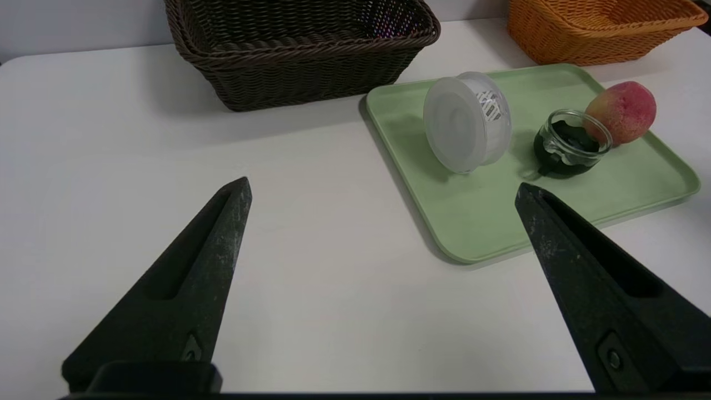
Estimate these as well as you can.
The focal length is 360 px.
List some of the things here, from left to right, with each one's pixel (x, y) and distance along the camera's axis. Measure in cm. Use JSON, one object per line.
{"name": "dark brown wicker basket", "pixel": [255, 54], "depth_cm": 35.0}
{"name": "white plastic container", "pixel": [466, 118], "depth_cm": 37.1}
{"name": "green tray", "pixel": [473, 218], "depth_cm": 38.8}
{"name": "small glass jar", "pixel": [569, 143], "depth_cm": 44.5}
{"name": "orange wicker basket", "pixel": [578, 32], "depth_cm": 49.1}
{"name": "peach", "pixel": [627, 109], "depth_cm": 44.0}

